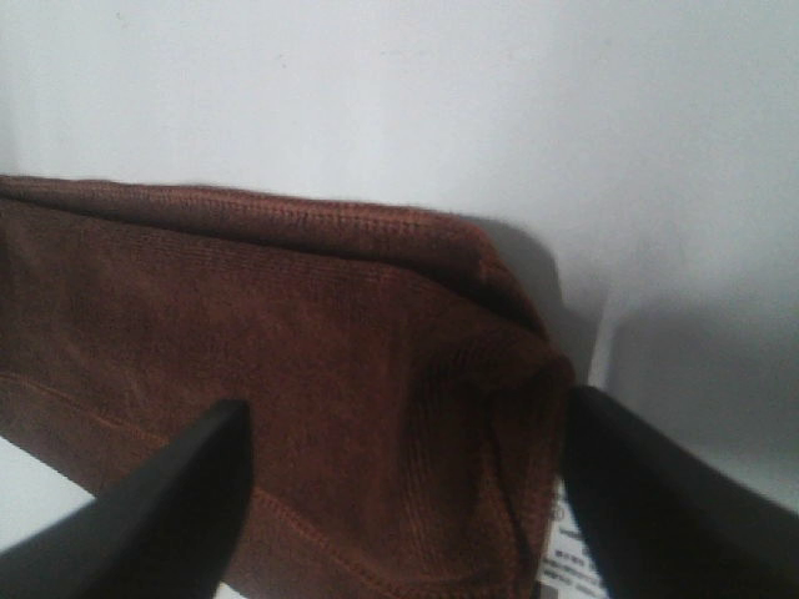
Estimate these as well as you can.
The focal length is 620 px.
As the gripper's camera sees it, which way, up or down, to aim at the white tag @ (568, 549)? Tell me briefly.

Down, as the camera sees it.

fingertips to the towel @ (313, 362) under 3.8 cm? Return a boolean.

false

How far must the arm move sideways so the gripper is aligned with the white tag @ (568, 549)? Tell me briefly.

About 3.9 cm right, I think.

